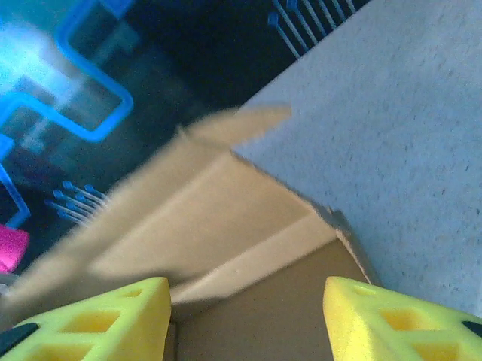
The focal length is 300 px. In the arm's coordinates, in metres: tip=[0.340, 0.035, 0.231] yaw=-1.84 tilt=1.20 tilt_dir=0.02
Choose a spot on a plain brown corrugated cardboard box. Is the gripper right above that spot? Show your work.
Plain brown corrugated cardboard box: at (199, 219)
Where the gripper would land: (416, 358)
Offset right in the picture ~ -0.100 m
Offset up in the picture ~ 0.094 m
Picture right, in the arm's axes = (cos(yaw), sin(yaw)) = (cos(-1.84), sin(-1.84)) = (-0.266, -0.964)
Picture up, in the arm's axes = (-sin(yaw), cos(yaw)) = (0.964, -0.266)
Move = offset right * picture right + offset up * picture up = -0.100 * (-0.266, -0.964) + 0.094 * (0.964, -0.266) = (0.117, 0.071) m
New position = tip + move = (0.340, 0.035) + (0.117, 0.071) = (0.457, 0.106) m
Distance to move = sqrt(0.117**2 + 0.071**2) = 0.137 m
Lined up (within 0.02 m)? 0.137 >= 0.02, so no
